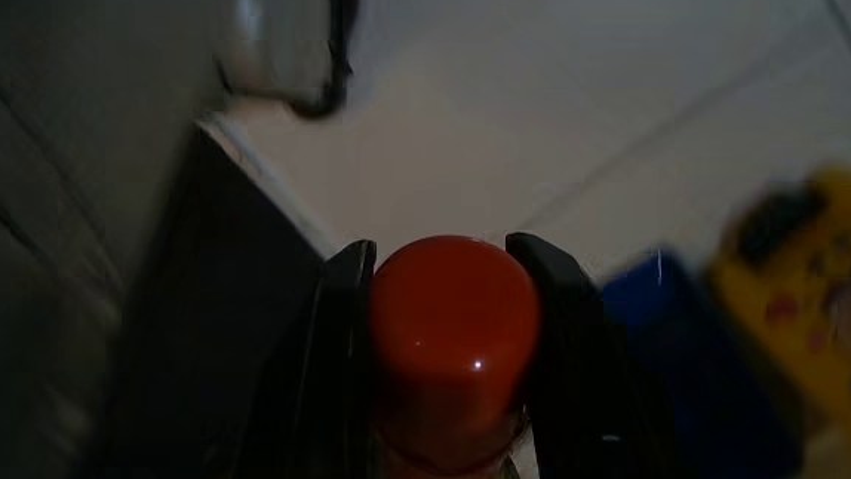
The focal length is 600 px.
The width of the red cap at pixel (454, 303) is 0.8 in.
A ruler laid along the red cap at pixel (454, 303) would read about 1.4 in.
